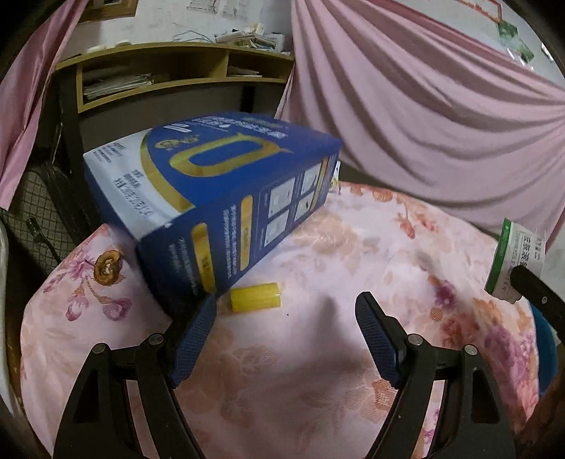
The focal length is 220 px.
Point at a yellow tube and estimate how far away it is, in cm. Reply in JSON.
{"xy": [255, 297], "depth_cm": 12.0}
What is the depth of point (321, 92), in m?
0.866
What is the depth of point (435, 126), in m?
0.730
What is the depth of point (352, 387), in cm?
9.6
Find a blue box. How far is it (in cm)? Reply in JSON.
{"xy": [226, 198], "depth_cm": 8.6}
